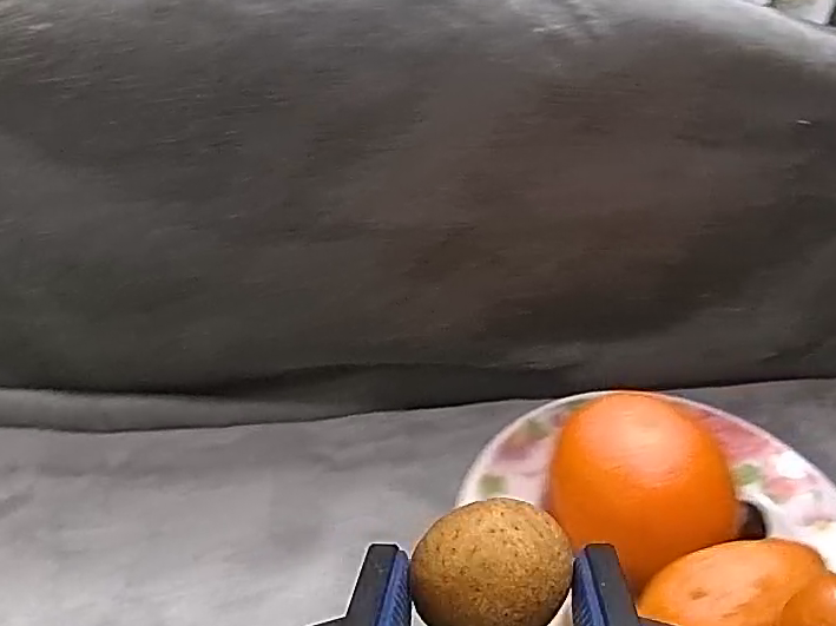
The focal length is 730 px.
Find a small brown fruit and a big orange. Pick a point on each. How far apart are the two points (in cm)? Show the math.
Small brown fruit: at (489, 577), depth ≈ 11.2 cm
Big orange: at (639, 476), depth ≈ 23.8 cm
Gap across the image ≈ 5.0 cm
Depth gap = 23.8 - 11.2 = 12.6 cm
Straight-line distance = √(gap across the image² + depth gap²) = √(5.0² + 12.6²) = 13.6 cm
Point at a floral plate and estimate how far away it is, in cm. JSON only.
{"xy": [797, 498], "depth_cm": 29.9}
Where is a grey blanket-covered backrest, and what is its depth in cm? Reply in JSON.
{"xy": [285, 136], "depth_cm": 21.7}
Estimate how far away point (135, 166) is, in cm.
20.6
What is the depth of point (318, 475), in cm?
28.0
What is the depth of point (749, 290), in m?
0.360
